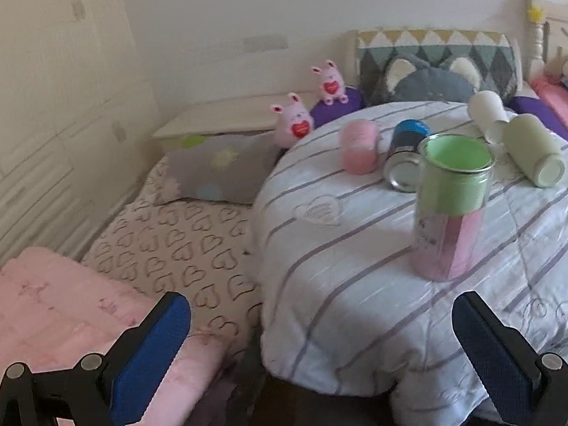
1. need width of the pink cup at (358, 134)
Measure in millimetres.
54 millimetres
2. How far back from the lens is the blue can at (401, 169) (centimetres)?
39.9 centimetres
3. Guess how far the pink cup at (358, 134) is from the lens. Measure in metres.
0.454 metres
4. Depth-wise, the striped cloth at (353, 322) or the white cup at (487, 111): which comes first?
The striped cloth
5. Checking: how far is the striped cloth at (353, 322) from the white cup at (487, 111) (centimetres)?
41.4 centimetres
